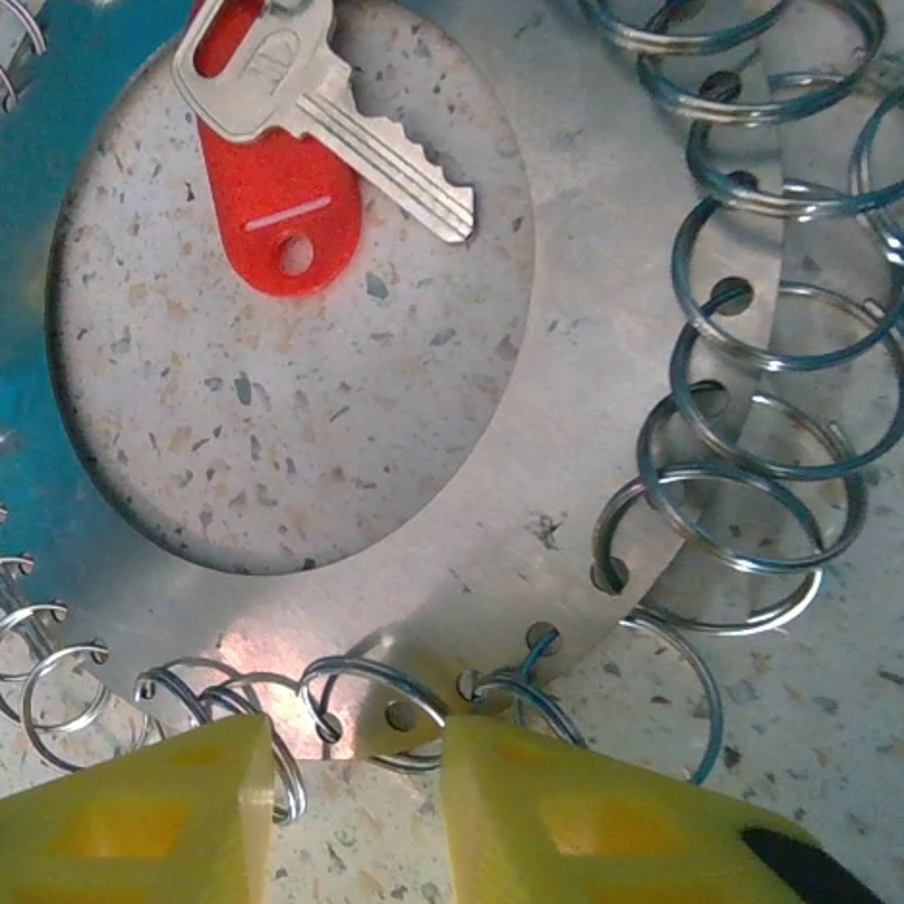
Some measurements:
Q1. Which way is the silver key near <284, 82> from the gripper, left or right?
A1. left

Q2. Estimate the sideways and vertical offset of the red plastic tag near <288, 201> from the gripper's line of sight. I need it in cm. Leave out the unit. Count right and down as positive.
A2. (-1.0, -5.9)

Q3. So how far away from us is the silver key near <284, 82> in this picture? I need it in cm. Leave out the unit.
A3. 11.1

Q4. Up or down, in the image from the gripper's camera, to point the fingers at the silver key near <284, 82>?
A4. up

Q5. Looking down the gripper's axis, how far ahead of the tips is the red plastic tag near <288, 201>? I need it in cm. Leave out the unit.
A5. 4.9

